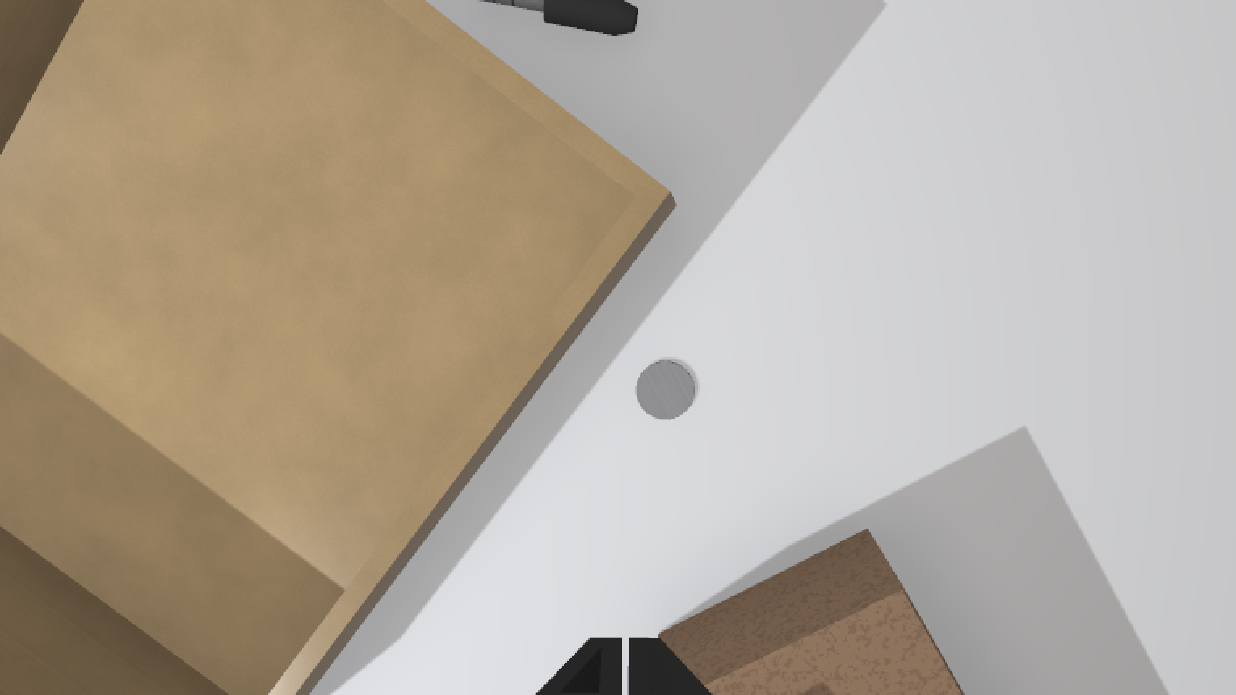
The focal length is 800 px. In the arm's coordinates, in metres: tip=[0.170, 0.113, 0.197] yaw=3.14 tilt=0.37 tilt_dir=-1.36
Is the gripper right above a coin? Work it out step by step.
Coin: pixel (664, 390)
Where the gripper would land: (673, 379)
Error right in the image ≈ -0.003 m
Error up in the image ≈ -0.005 m
Image right, in the arm's axes = (cos(yaw), sin(yaw)) = (cos(3.14), sin(3.14)) = (-1.000, 0.002)
Image up, in the arm's axes = (-sin(yaw), cos(yaw)) = (-0.002, -1.000)
Move = error right × image right + error up × image up = -0.003 × (-1.000, 0.002) + (-0.005) × (-0.002, -1.000) = (0.003, 0.005) m
Target = tip + move = (0.170, 0.113) + (0.003, 0.005) = (0.173, 0.118) m
Distance to move = √(0.003² + 0.005²) = 0.006 m
Lined up (within 0.02 m)? 0.006 < 0.02, so yes
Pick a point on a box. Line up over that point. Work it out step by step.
Box: pixel (837, 669)
Where the gripper would land: (673, 379)
Error right in the image ≈ 0.061 m
Error up in the image ≈ -0.094 m
Image right, in the arm's axes = (cos(yaw), sin(yaw)) = (cos(3.14), sin(3.14)) = (-1.000, 0.002)
Image up, in the arm's axes = (-sin(yaw), cos(yaw)) = (-0.002, -1.000)
Move = error right × image right + error up × image up = 0.061 × (-1.000, 0.002) + (-0.094) × (-0.002, -1.000) = (-0.061, 0.094) m
Target = tip + move = (0.170, 0.113) + (-0.061, 0.094) = (0.109, 0.207) m
Distance to move = √((-0.061)² + 0.094²) = 0.112 m
Lined up before moving (within 0.02 m)? 0.112 ≥ 0.02, so no
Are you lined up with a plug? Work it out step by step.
Plug: pixel (584, 13)
Where the gripper would land: (673, 379)
Error right in the image ≈ -0.035 m
Error up in the image ≈ 0.140 m
Image right, in the arm's axes = (cos(yaw), sin(yaw)) = (cos(3.14), sin(3.14)) = (-1.000, 0.002)
Image up, in the arm's axes = (-sin(yaw), cos(yaw)) = (-0.002, -1.000)
Move = error right × image right + error up × image up = -0.035 × (-1.000, 0.002) + 0.140 × (-0.002, -1.000) = (0.035, -0.140) m
Target = tip + move = (0.170, 0.113) + (0.035, -0.140) = (0.205, -0.027) m
Distance to move = √(0.035² + (-0.140)²) = 0.144 m
Lined up (within 0.02 m)? 0.144 ≥ 0.02, so no
